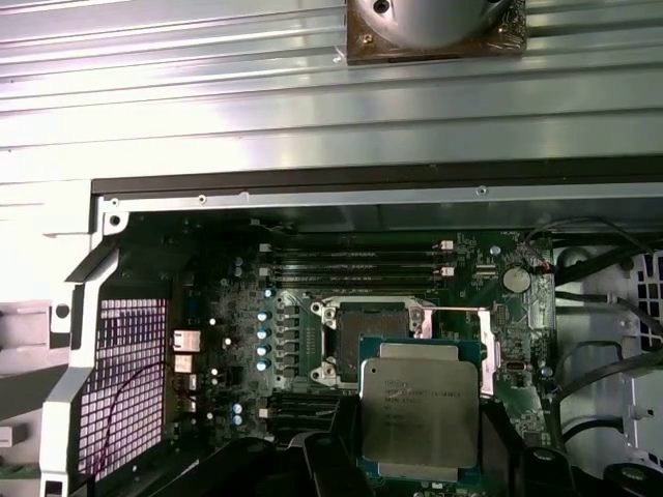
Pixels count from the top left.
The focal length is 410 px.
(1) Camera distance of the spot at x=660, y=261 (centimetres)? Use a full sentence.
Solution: The spot at x=660, y=261 lies at roughly 30.4 cm from the camera.
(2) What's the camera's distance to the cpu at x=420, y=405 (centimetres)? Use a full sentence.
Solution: In camera coordinates, the cpu at x=420, y=405 has a depth of 14.5 cm.
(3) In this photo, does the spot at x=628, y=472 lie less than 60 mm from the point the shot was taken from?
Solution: no
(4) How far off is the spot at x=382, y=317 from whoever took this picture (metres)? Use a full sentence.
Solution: From the viewpoint of this photo, the spot at x=382, y=317 is 0.333 m away.
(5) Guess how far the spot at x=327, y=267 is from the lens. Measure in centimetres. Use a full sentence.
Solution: In camera coordinates, the spot at x=327, y=267 has a depth of 34.6 cm.
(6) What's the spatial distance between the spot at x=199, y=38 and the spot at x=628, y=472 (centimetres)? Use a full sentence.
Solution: The spot at x=628, y=472 lies at a distance from the spot at x=199, y=38 of about 46.8 cm.
